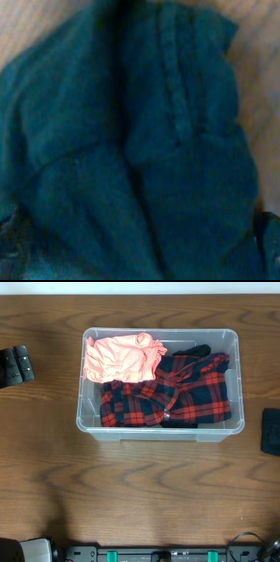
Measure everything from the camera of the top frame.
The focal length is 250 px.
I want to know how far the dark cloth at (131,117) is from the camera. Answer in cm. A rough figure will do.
Approx. 8 cm.
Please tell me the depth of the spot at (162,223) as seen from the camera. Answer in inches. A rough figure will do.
Approx. 3 in.
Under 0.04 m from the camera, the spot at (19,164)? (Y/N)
N.
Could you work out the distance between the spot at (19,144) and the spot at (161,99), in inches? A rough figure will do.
Approx. 2 in.
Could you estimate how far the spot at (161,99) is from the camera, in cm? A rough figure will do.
Approx. 7 cm.
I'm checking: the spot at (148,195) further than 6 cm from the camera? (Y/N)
Y.
